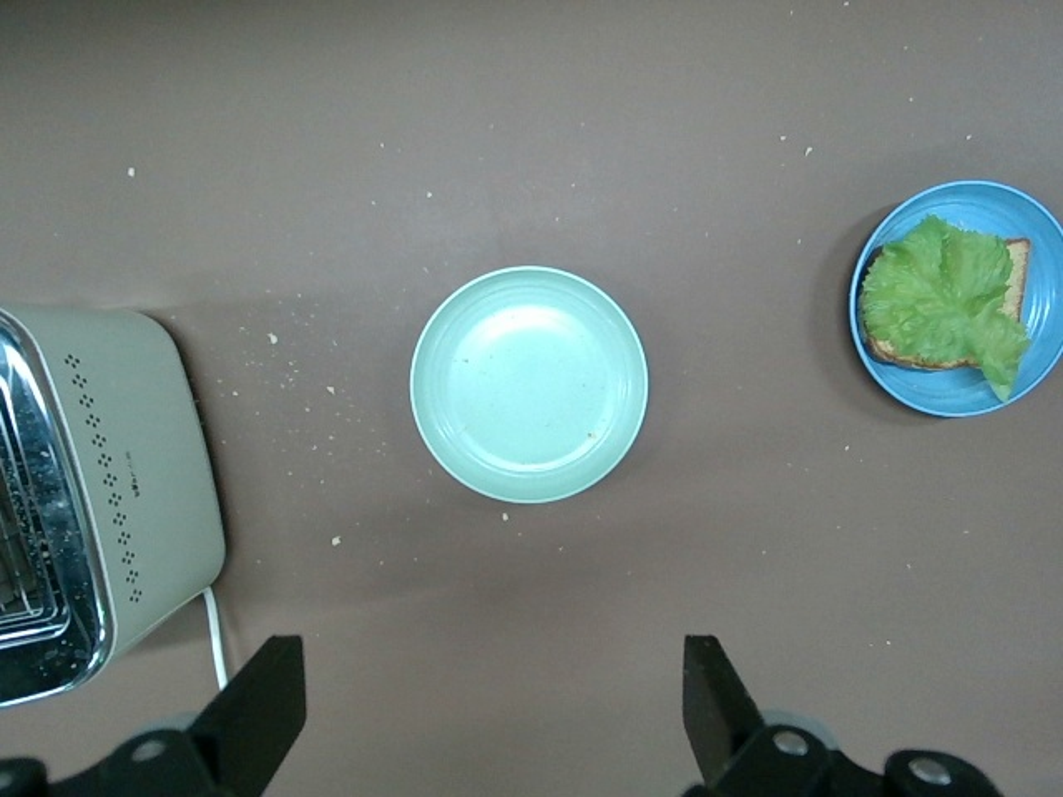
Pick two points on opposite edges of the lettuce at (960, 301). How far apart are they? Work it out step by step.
Real span ≈ 14.1 cm
Opposite edges: (873, 266), (1026, 329)
Apparent span = √((1026 - 873)² + (329 - 266)²) = 165 px
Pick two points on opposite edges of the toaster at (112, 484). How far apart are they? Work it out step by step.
Real span ≈ 24.7 cm
Opposite edges: (112, 311), (112, 658)
Apparent span = 658 - 311 = 347 px
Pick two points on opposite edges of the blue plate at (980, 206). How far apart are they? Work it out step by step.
Real span ≈ 19.9 cm
Opposite edges: (955, 183), (955, 415)
Apparent span = 415 - 183 = 232 px
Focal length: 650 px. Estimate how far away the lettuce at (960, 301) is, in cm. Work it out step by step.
Distance from the camera = focal length × real span / apparent span = 650 × 14.1 / 165 = 55.5 cm
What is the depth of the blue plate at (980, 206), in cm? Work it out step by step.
Distance from the camera = focal length × real span / apparent span = 650 × 19.9 / 232 = 55.8 cm
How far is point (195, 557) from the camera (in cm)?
50.1
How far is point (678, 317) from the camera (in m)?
0.559
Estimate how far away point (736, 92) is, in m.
0.541
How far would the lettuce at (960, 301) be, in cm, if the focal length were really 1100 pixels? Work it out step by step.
Distance from the camera = focal length × real span / apparent span = 1100 × 14.1 / 165 = 94.0 cm
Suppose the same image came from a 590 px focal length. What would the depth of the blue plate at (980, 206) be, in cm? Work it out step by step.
Distance from the camera = focal length × real span / apparent span = 590 × 19.9 / 232 = 50.6 cm
